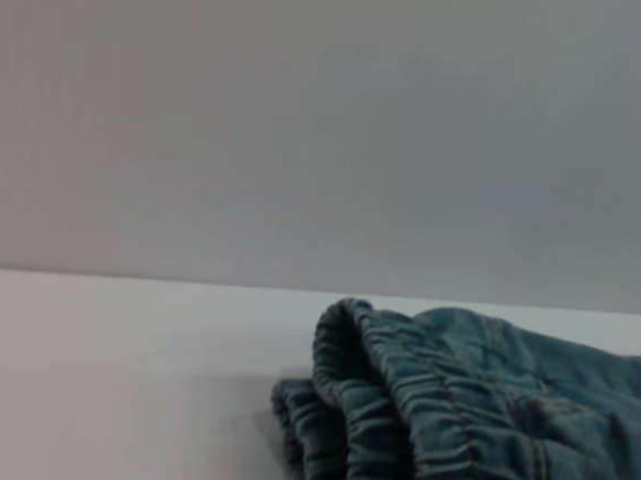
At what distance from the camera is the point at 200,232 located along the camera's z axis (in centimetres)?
35.1

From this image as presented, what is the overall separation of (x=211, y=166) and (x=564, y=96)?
0.680 feet

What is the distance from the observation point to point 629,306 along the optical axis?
51.8cm

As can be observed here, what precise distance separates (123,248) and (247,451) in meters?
0.127

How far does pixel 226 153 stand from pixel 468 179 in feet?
0.483

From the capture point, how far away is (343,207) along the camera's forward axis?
0.375 m

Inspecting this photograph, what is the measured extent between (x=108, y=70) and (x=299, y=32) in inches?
3.44

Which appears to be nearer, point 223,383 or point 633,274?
point 223,383

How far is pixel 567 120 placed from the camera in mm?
403

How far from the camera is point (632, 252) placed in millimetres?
485

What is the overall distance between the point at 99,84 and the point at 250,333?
137 mm

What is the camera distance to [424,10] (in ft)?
1.100

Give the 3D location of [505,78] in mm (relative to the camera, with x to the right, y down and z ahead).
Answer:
(101, -88, 372)

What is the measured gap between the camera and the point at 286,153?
0.346 meters

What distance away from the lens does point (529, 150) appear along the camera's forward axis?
1.325 feet

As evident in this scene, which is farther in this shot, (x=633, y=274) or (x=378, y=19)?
(x=633, y=274)

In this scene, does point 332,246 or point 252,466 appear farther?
point 332,246

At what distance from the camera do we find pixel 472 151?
0.388 metres

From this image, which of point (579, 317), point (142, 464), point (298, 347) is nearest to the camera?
point (142, 464)

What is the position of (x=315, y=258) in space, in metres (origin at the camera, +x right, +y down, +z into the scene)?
(-0.003, 0.011, 0.386)

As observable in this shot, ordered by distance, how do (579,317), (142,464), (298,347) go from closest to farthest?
(142,464) → (298,347) → (579,317)

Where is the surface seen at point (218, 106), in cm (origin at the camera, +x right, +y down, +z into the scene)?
(-4.8, -6.3, 32.1)

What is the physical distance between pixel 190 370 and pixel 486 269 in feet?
0.718
